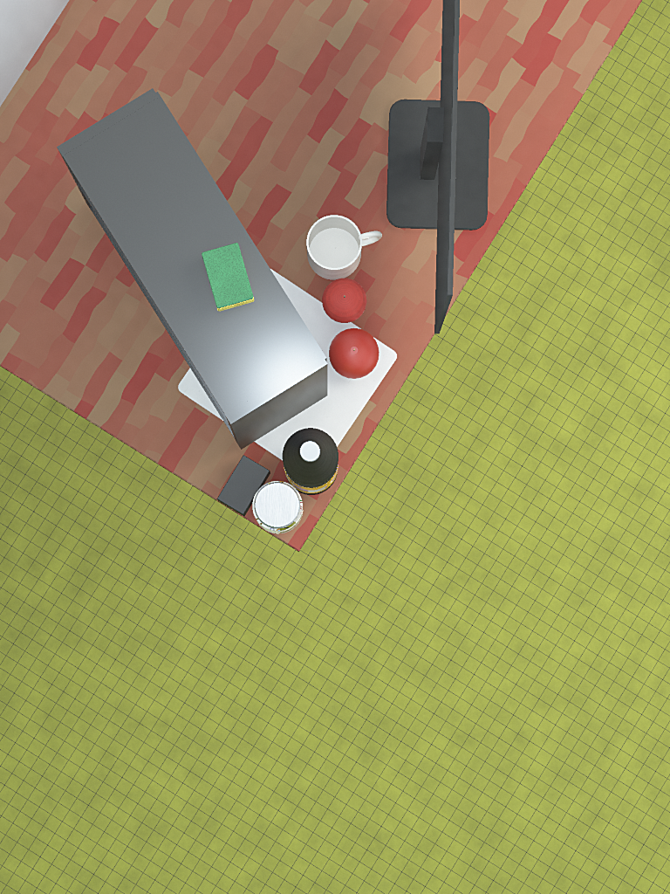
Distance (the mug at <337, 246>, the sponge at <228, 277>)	0.5 m.
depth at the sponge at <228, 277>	3.2 m.
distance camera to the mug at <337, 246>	3.7 m.
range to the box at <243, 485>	3.6 m.
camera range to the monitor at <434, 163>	3.6 m.
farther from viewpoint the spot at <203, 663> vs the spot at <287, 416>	The spot at <203, 663>.
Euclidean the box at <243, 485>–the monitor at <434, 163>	0.6 m.
